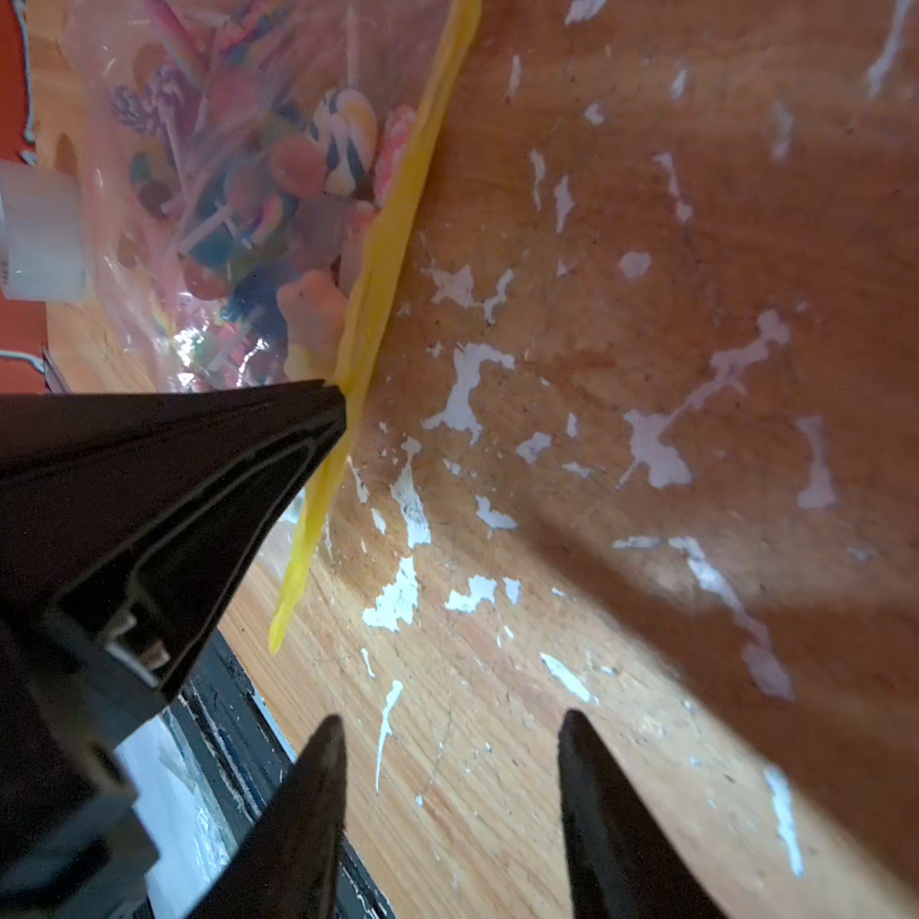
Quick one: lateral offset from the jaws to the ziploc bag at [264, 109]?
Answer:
left 6.3 centimeters
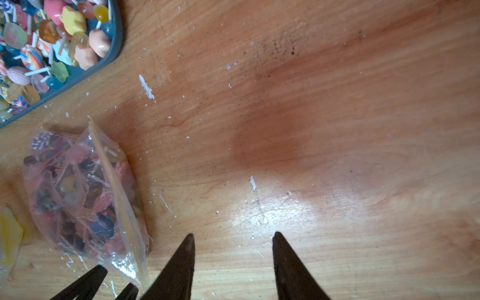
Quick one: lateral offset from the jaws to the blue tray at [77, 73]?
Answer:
left 18.7 centimeters
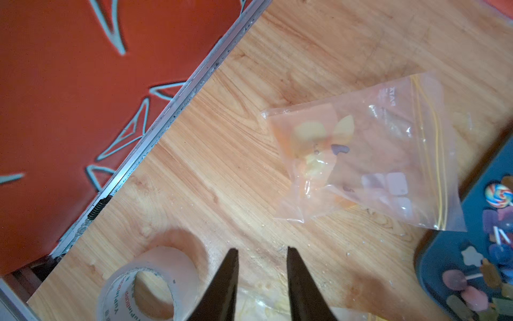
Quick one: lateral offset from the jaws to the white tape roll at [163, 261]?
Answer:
left 11.1 centimeters
